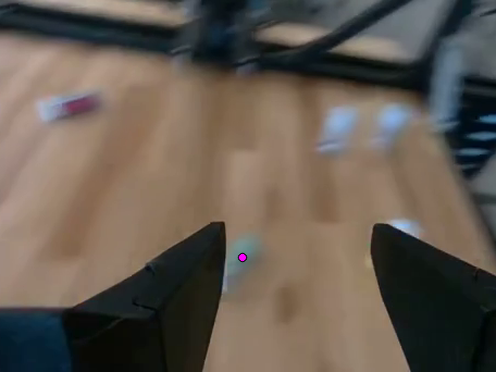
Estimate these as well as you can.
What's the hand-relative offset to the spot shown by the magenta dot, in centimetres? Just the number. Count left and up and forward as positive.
4.3, -14.2, 21.4

